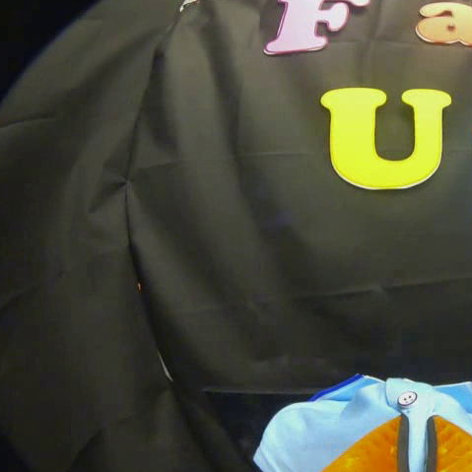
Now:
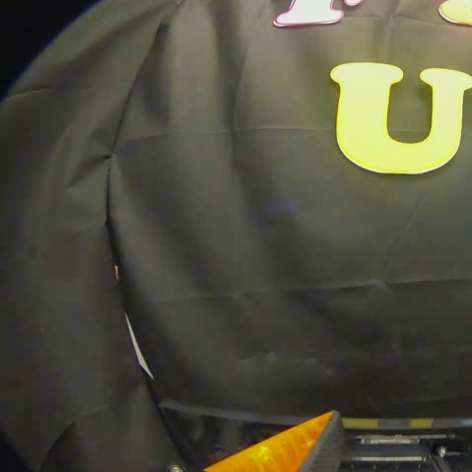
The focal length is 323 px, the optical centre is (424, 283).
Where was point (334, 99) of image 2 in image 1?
[326, 123]
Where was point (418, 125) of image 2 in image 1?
[403, 143]
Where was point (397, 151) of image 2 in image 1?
[386, 168]
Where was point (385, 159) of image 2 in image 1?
[376, 176]
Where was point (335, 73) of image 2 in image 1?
[325, 99]
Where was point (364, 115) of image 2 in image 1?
[353, 138]
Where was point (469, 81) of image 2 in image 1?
[447, 98]
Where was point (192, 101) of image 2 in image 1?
[196, 130]
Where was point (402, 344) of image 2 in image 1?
[402, 341]
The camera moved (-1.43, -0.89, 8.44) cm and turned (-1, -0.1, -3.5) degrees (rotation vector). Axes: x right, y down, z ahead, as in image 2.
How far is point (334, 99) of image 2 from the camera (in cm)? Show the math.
Match in image 1: (326, 123)
Lens distortion: too large to triangulate
Depth by eye: about 56.2 cm
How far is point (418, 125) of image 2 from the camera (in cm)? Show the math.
Match in image 1: (403, 143)
Lens distortion: too large to triangulate
Depth by eye: about 62.8 cm
